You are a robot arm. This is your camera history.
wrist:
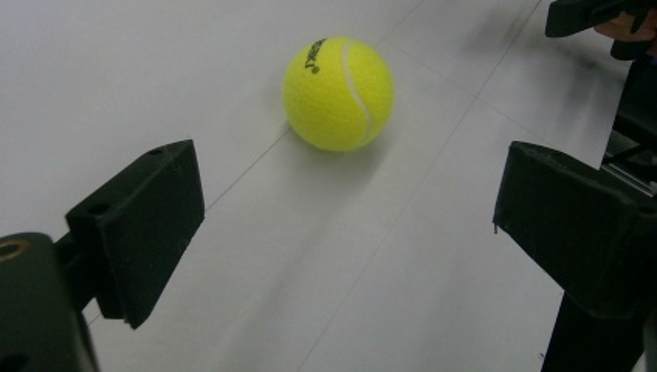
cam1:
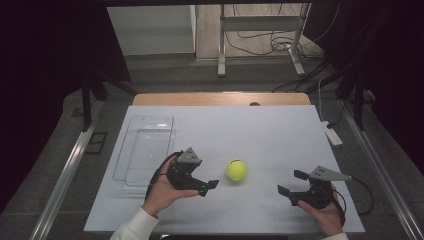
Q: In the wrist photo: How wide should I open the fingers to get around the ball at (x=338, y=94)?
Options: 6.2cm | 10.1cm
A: 6.2cm
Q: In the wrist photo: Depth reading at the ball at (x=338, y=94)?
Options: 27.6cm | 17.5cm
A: 17.5cm
